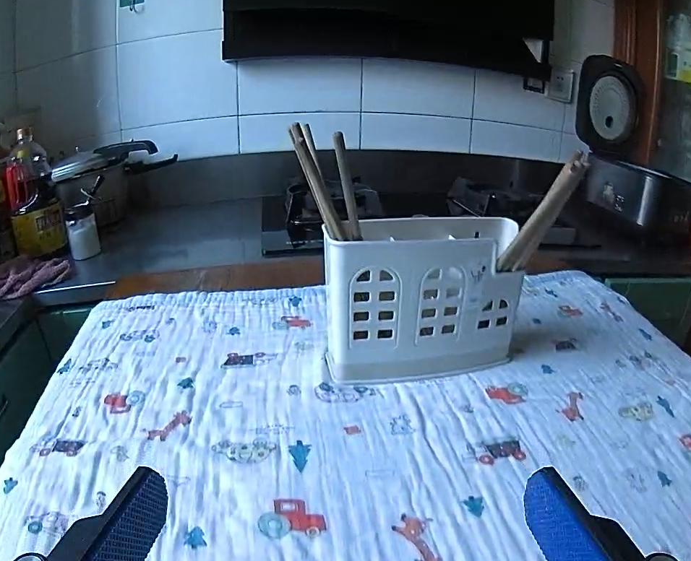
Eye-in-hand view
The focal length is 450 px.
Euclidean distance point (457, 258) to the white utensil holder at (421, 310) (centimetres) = 5.7
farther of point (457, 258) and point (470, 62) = point (470, 62)
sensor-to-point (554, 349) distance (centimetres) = 48.2
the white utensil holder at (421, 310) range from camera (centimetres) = 40.0
